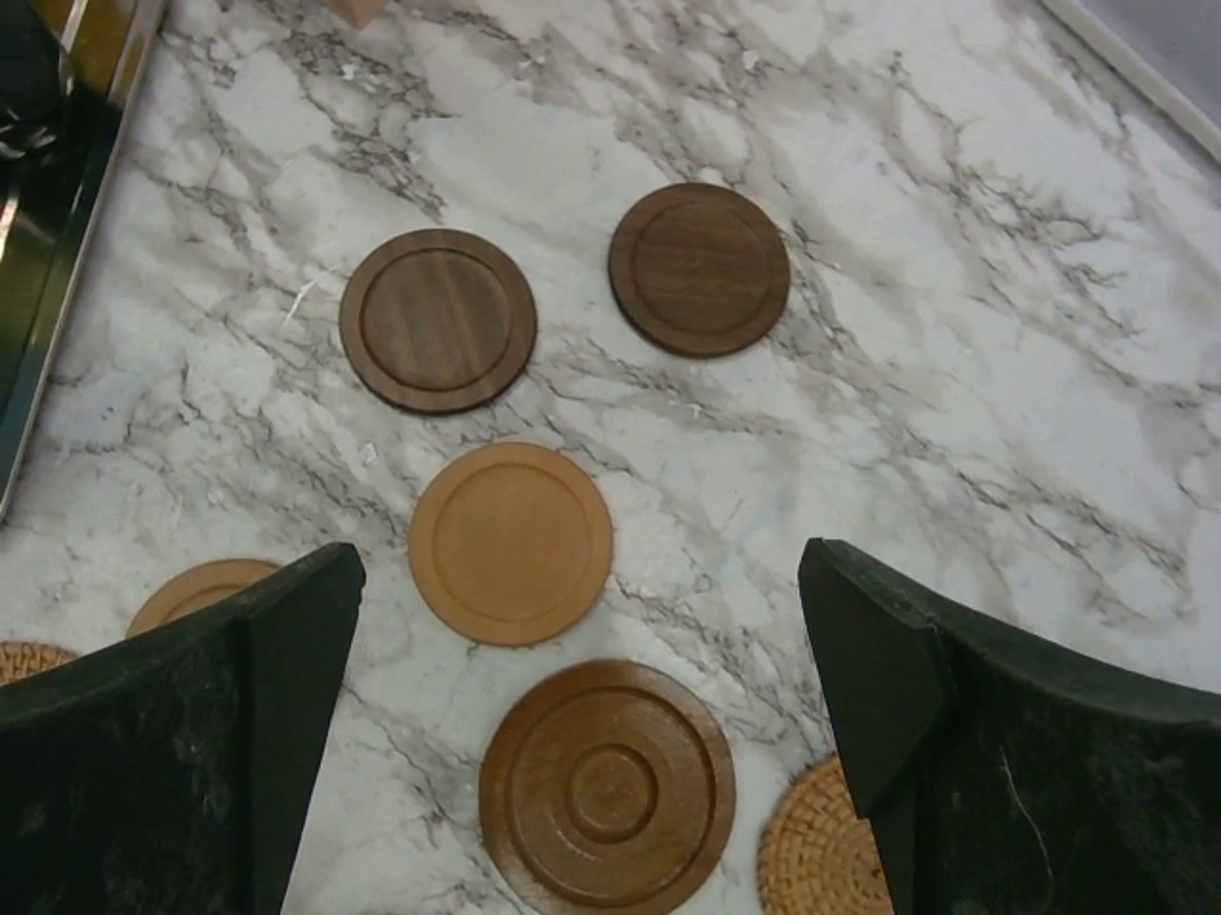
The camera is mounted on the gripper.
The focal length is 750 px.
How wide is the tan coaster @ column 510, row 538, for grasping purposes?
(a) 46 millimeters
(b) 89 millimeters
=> b
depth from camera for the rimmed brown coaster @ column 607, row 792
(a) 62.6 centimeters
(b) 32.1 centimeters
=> b
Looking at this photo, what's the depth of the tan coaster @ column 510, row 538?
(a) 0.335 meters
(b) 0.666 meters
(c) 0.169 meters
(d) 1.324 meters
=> a
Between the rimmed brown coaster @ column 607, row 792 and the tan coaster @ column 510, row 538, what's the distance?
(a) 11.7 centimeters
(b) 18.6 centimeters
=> a
